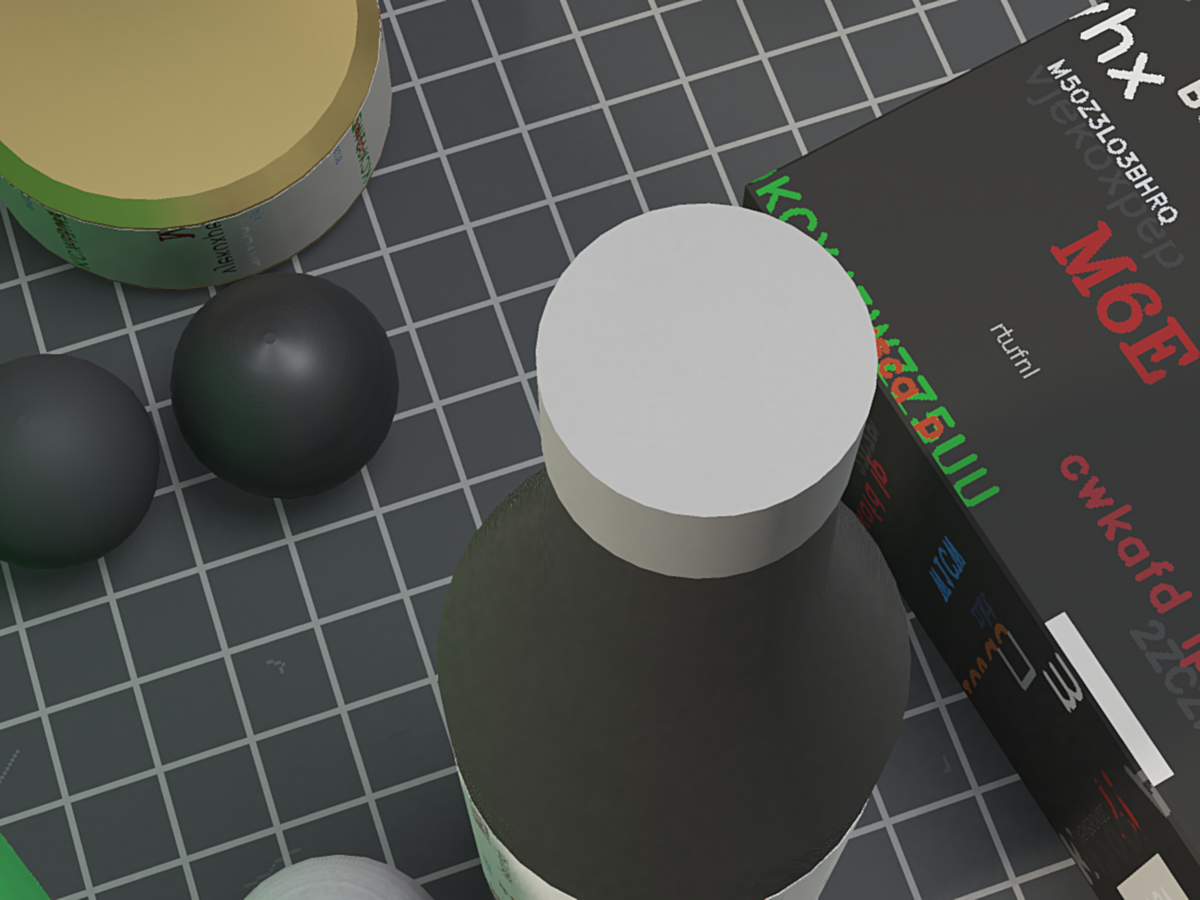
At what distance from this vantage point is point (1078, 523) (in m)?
0.37

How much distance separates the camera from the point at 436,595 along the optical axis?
1.412ft

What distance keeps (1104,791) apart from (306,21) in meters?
0.21

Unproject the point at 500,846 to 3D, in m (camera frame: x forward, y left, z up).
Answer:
(0.300, 0.013, -0.053)

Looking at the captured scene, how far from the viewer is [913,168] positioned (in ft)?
1.29

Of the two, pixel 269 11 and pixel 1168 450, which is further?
pixel 269 11

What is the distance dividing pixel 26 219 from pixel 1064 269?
203 mm

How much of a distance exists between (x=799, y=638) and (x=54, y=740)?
220 millimetres

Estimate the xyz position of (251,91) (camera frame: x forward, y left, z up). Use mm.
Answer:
(430, 67, 69)

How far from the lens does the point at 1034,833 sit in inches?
16.28

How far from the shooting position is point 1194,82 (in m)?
0.40

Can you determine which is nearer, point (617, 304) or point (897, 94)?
point (617, 304)

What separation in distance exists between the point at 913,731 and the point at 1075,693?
6.0cm

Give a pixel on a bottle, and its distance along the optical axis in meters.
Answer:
(681, 581), 0.210 meters

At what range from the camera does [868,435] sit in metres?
0.40

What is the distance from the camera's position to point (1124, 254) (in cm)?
38.9

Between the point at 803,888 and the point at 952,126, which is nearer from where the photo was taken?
the point at 803,888

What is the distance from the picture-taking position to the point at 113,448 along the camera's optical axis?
1.329ft
